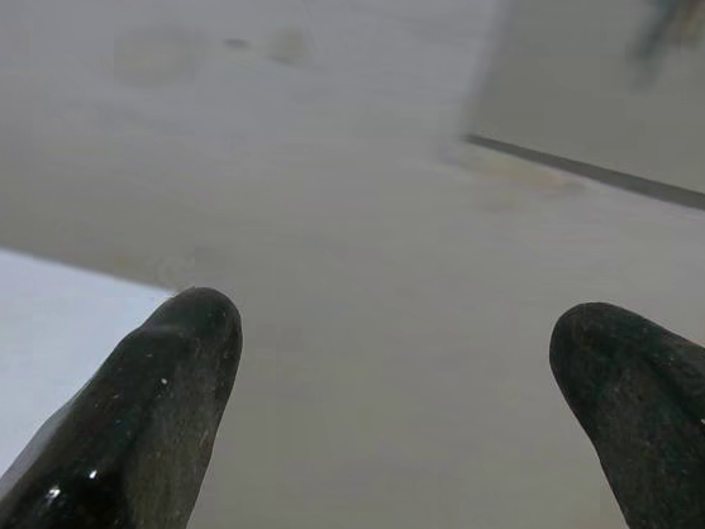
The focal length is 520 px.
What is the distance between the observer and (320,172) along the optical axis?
1.321 feet

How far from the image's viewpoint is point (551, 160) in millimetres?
379

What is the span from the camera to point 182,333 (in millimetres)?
77

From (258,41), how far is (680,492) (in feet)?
1.228

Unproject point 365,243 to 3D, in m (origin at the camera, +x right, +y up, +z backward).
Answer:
(0.010, 0.017, -0.423)

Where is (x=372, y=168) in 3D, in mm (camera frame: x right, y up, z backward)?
(16, 73, -397)

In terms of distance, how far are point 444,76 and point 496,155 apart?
0.225 feet

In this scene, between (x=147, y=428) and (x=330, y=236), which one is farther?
(x=330, y=236)

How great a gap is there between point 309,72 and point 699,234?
32.0 centimetres

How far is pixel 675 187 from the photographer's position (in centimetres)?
37.8

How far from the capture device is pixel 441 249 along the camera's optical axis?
0.418 m

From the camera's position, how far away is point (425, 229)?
0.412 metres

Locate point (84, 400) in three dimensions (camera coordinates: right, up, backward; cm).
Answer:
(-3.3, -1.7, -6.4)

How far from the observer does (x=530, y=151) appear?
377 mm

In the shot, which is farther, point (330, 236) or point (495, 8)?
point (330, 236)

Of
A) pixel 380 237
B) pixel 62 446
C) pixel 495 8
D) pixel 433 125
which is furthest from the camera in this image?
pixel 380 237

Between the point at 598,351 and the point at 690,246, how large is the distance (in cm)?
38.2

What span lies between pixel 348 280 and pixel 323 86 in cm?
15.6

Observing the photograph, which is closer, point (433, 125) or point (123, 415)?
point (123, 415)

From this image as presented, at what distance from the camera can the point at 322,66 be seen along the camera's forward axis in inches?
14.62

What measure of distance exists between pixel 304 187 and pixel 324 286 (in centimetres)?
8.7

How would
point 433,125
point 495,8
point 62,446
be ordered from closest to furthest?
point 62,446
point 495,8
point 433,125

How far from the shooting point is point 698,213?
0.384 meters
